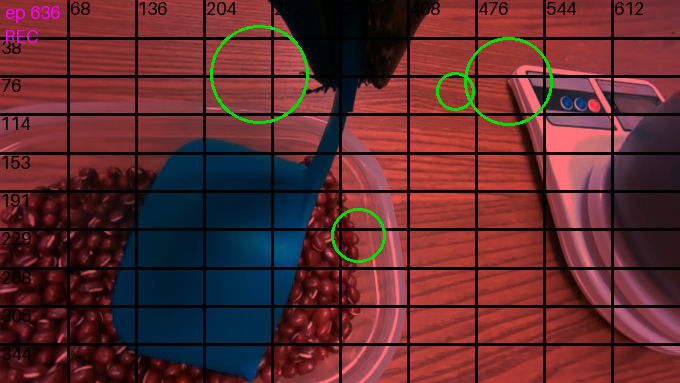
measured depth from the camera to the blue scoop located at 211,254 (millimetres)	107
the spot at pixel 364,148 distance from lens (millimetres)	148
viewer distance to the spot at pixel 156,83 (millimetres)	211
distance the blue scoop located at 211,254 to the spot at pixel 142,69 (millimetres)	164
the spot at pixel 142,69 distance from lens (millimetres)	211
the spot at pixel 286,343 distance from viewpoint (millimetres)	133
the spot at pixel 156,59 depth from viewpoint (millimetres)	216
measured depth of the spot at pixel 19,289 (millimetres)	127
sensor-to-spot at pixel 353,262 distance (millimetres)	155
